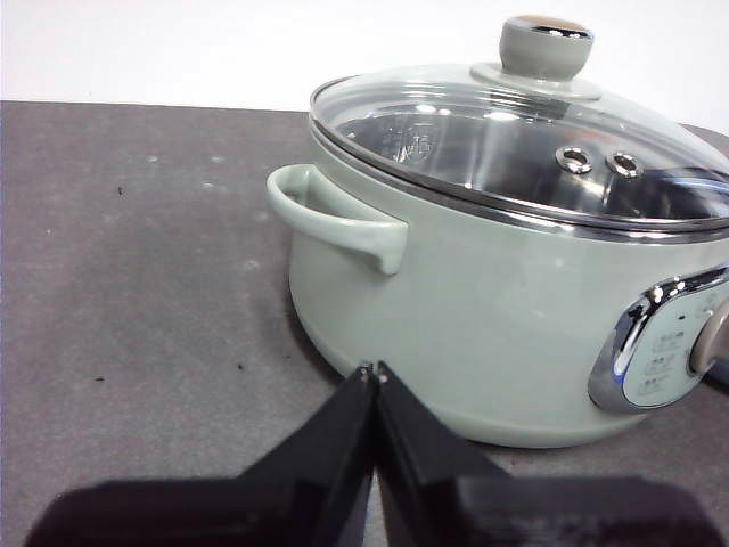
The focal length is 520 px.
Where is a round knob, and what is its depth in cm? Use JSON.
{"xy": [542, 48], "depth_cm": 25.1}
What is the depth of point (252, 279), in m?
0.376
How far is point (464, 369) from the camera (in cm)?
23.6
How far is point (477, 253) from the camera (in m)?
0.210
